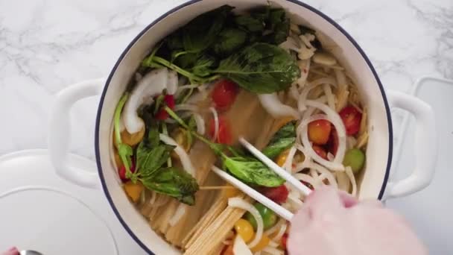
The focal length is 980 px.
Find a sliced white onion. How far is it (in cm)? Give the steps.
Location: (340, 132)
Opposite edges: (322, 104), (333, 170)
Apparent span = sqrt((333 - 322)**2 + (170 - 104)**2) = 67 px
Real span ~ 6.7 cm
Depth = focal length * real span / apparent span = 980 * 6.7 / 67 = 98.0 cm
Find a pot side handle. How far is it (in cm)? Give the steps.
Location: (420, 147)
Opposite edges: (416, 191), (417, 98)
Apparent span = sqrt((417 - 416)**2 + (191 - 98)**2) = 93 px
Real span ~ 8.5 cm
Depth = focal length * real span / apparent span = 980 * 8.5 / 93 = 89.6 cm
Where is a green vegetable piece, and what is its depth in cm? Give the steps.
Location: (260, 68)
Opposite edges: (215, 69), (299, 70)
Apparent span = sqrt((299 - 215)**2 + (70 - 69)**2) = 84 px
Real span ~ 8.0 cm
Depth = focal length * real span / apparent span = 980 * 8.0 / 84 = 93.3 cm
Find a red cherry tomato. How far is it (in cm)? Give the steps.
Location: (224, 94)
Opposite edges: (217, 108), (230, 80)
Apparent span = sqrt((230 - 217)**2 + (108 - 80)**2) = 31 px
Real span ~ 3.0 cm
Depth = focal length * real span / apparent span = 980 * 3.0 / 31 = 94.8 cm
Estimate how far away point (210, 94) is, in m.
0.96
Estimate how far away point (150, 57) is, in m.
0.92
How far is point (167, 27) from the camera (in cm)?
91.5
